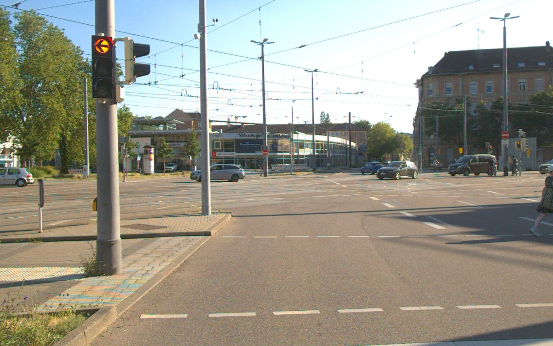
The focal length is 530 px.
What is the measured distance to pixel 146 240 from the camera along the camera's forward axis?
10.9m

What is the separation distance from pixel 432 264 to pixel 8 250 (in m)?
7.70

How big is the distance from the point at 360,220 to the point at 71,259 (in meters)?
8.28

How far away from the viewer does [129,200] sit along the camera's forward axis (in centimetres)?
2341

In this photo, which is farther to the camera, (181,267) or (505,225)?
(505,225)

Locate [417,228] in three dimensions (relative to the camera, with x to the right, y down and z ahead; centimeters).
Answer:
(354, 133, 1323)

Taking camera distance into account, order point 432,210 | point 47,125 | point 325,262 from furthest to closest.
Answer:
point 47,125 > point 432,210 > point 325,262

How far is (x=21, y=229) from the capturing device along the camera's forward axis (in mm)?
13327

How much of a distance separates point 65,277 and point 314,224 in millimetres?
7531

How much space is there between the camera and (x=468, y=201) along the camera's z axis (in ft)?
70.7

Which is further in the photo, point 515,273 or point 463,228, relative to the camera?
point 463,228

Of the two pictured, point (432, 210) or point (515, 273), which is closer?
point (515, 273)

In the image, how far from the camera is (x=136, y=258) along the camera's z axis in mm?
8814

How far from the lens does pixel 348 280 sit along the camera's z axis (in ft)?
23.4

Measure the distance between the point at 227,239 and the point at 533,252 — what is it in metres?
5.90

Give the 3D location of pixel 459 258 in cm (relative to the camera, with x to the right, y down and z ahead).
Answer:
(307, 137, 883)

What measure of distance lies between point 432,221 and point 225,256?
25.3 feet

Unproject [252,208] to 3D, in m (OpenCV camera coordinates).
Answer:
(-0.81, 1.16, 18.22)

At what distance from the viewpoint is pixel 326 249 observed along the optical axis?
9.79 metres

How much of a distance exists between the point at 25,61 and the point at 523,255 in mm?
63662

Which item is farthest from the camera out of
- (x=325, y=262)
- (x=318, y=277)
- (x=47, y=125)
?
(x=47, y=125)

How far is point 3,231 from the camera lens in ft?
42.3

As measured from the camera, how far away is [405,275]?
24.9 feet
